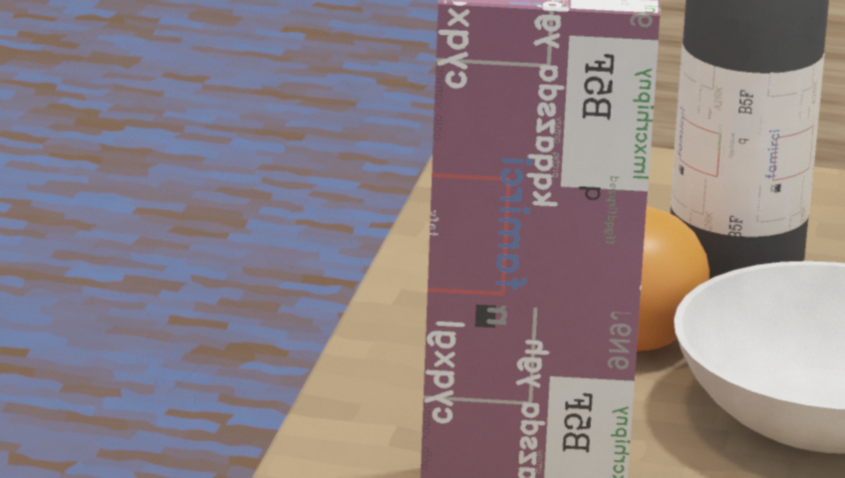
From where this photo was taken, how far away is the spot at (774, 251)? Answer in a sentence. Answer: It's about 1.36 m away.
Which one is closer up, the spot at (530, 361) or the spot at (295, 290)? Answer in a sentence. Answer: It's the spot at (530, 361).
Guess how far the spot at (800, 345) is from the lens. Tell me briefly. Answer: Looks like 1.33 m.
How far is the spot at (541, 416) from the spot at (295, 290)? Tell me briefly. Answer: About 2.22 m apart.
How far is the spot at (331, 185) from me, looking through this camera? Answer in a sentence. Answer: Its depth is about 3.61 m.
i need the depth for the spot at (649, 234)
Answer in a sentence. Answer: That's 1.32 m.
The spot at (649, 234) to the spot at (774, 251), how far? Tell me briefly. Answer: About 0.07 m apart.
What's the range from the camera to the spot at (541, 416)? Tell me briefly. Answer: Depth: 1.15 m.
